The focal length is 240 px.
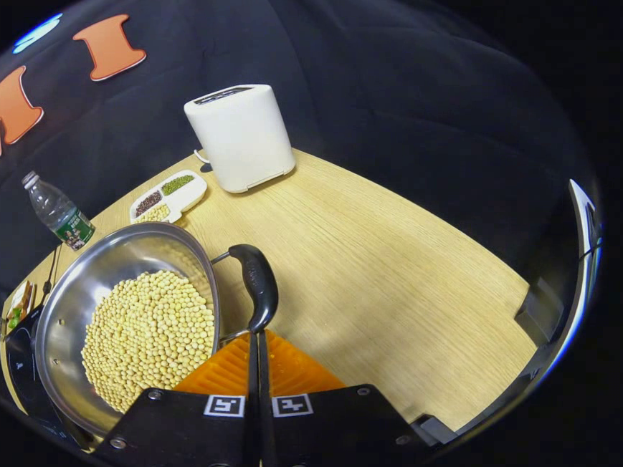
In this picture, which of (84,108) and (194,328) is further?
(84,108)

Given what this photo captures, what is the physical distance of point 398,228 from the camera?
22.6cm

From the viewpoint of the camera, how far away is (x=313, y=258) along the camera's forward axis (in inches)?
8.48

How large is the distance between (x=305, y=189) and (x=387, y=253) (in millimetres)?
143

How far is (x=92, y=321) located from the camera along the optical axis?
0.553 feet

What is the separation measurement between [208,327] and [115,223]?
348 mm

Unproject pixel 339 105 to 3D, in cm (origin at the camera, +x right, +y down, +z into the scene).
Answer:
(10.7, -41.7, 57.1)

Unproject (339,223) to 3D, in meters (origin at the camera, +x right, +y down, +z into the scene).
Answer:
(0.030, -0.011, 0.241)

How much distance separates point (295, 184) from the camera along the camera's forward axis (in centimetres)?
30.3

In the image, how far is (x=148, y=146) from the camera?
0.437 meters

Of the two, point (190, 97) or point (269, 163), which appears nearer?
point (269, 163)

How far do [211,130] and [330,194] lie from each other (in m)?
0.165

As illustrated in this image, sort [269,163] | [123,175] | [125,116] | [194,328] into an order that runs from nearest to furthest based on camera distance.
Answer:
[194,328], [269,163], [125,116], [123,175]

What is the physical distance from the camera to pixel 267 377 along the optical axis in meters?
0.083

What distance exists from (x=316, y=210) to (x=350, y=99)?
49.7cm

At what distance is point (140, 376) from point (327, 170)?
0.362 meters

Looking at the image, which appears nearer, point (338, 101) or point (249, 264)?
point (249, 264)

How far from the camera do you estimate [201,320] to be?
0.569ft

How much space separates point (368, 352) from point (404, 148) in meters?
0.593

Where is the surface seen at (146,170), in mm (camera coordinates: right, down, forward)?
(-425, -199, 469)

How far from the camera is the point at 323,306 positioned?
0.180 metres

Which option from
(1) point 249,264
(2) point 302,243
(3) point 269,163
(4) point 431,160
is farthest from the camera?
(4) point 431,160

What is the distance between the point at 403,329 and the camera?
15.5 centimetres
